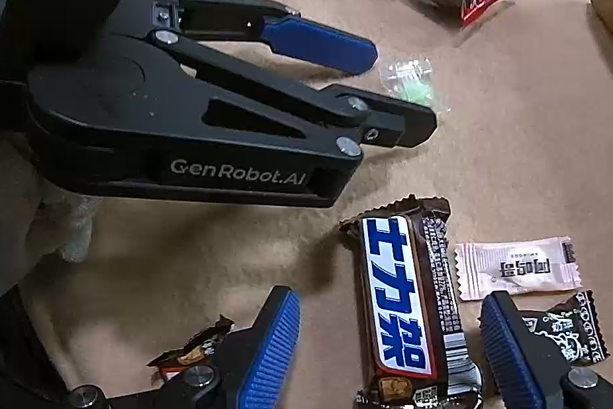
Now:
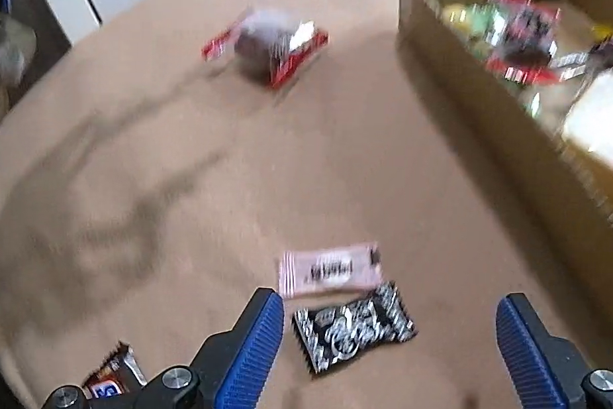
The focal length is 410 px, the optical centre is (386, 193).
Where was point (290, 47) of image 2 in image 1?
out of view
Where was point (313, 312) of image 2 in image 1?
hidden
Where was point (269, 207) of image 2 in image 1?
[451, 168]
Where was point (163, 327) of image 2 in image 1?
hidden
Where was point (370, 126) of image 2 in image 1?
[569, 99]
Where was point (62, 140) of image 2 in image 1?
hidden
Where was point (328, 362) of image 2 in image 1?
hidden
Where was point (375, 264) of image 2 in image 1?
[570, 262]
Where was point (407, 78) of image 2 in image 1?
[603, 56]
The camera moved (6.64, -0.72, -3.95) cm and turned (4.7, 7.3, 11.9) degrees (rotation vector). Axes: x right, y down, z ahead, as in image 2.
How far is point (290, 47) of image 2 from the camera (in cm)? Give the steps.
Match in image 1: out of view, so can't triangulate
Estimated depth ≈ 24.6 cm
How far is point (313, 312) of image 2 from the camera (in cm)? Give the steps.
Match in image 1: hidden, so can't triangulate
Estimated depth ≈ 17.3 cm
